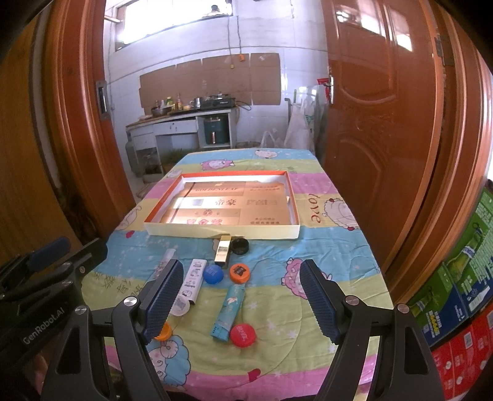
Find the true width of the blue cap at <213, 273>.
Looks like 3.0 cm.

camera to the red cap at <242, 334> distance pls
18.7 cm, roughly.

